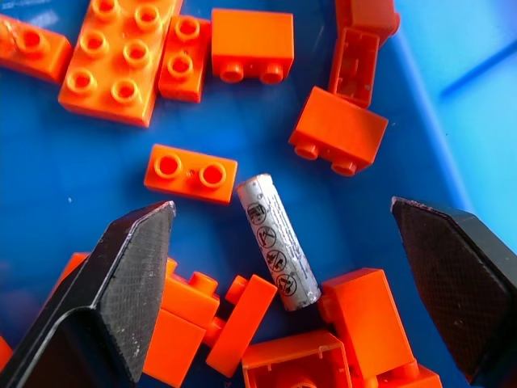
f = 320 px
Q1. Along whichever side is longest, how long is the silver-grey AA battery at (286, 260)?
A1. I'd say 4.9 centimetres.

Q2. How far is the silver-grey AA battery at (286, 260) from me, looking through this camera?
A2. 11.2 centimetres, roughly.

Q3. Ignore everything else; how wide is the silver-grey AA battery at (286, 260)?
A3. Around 1.3 centimetres, I'd say.

